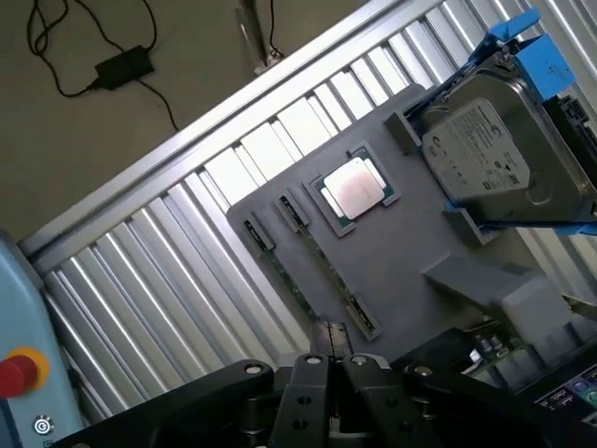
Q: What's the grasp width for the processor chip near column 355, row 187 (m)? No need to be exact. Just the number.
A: 0.05
